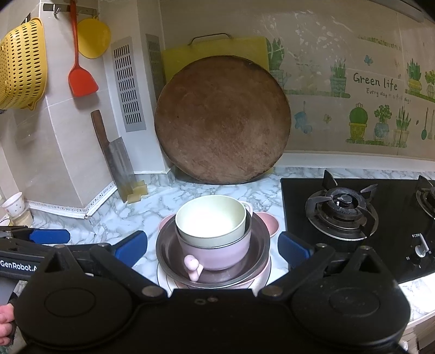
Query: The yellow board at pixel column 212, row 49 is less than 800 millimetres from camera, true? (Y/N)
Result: Y
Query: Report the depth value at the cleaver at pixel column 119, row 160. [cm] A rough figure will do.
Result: 58 centimetres
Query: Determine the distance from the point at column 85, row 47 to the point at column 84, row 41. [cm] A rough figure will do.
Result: 2 centimetres
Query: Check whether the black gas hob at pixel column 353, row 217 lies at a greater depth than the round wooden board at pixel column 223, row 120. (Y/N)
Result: N
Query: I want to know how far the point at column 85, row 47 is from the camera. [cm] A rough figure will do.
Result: 38 centimetres
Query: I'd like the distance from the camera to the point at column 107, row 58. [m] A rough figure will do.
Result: 0.47 metres
